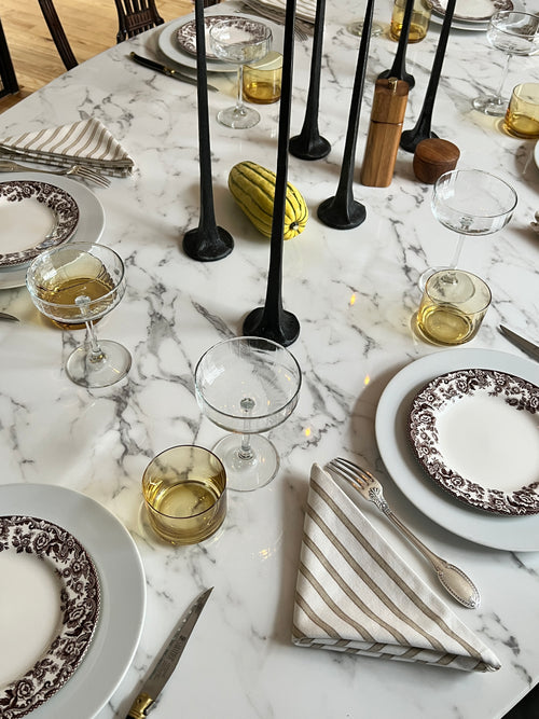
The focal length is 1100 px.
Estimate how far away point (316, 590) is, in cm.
94.8
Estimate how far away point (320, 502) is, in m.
0.997
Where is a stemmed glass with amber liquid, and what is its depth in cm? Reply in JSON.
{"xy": [83, 304], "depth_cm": 105.6}
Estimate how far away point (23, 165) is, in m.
1.346
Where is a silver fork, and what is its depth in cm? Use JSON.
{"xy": [439, 564], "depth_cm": 97.3}
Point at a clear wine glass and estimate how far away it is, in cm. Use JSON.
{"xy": [247, 403], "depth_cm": 103.5}
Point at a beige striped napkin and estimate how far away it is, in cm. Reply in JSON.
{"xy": [370, 592], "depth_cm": 95.3}
